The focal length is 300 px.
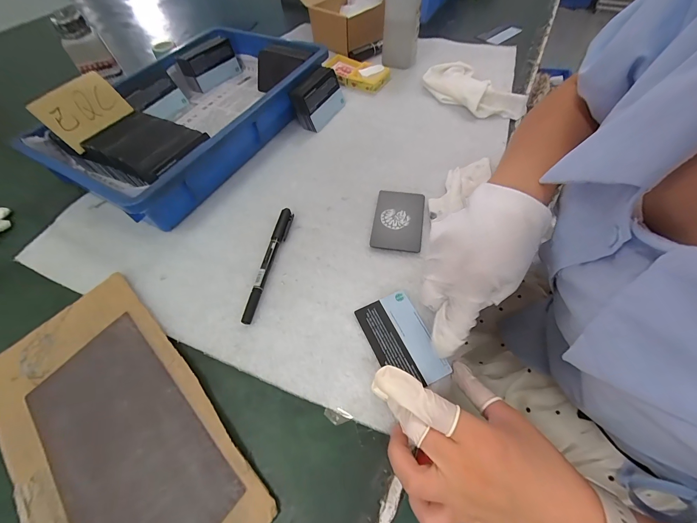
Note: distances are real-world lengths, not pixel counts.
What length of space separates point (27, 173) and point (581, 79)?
66.6 centimetres

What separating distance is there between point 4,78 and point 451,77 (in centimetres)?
97.5

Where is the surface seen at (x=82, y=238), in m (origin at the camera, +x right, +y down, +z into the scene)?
(-0.314, -0.027, 0.355)

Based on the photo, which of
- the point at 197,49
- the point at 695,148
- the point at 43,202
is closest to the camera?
the point at 695,148

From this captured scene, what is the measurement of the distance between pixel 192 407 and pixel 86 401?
91 mm

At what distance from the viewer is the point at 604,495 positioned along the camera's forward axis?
0.614 feet

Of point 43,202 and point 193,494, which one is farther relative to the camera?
point 43,202

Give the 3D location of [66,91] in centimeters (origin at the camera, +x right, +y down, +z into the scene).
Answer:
(-33.5, -20.3, 35.6)

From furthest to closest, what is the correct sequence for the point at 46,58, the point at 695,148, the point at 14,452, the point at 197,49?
the point at 46,58, the point at 197,49, the point at 14,452, the point at 695,148

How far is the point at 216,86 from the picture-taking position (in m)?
0.519

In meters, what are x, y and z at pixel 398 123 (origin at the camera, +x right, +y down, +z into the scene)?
(0.076, -0.208, 0.452)

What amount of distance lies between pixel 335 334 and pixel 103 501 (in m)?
0.203

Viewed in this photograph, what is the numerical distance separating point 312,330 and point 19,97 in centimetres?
97.2

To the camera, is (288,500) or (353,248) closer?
(288,500)

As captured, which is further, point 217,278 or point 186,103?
point 186,103

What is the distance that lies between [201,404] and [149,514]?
7.2 cm

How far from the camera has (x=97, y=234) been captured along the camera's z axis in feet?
1.173

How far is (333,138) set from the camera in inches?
17.23

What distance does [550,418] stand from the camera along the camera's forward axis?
313 mm

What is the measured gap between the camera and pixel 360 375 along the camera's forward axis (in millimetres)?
255

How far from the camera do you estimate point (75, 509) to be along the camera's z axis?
8.36 inches

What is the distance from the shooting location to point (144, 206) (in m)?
0.305

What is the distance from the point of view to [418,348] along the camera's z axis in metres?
0.266
